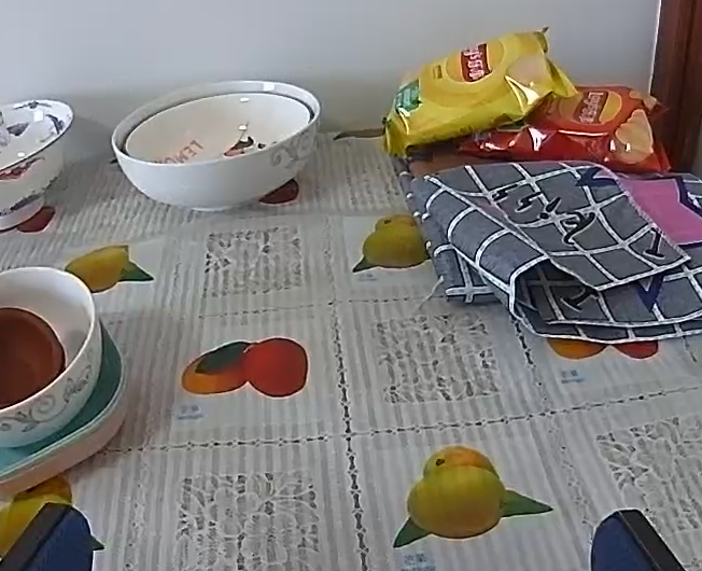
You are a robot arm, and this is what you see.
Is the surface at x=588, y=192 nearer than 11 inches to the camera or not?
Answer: No.
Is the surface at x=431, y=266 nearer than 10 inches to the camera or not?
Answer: No.
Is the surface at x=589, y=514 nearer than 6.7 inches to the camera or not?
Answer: No.
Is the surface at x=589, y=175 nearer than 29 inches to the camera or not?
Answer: Yes.
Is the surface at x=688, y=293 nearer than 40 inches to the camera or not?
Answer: Yes.
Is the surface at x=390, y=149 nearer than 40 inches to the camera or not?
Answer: Yes.
